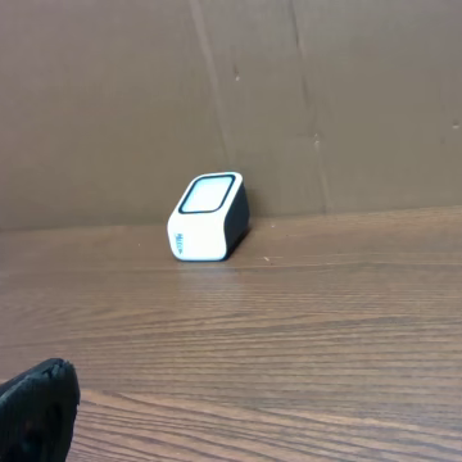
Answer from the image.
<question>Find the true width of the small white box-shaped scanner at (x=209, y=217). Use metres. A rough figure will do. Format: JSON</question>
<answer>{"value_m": 0.11}</answer>
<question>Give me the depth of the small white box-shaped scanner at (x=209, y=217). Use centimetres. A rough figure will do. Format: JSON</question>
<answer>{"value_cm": 57}</answer>
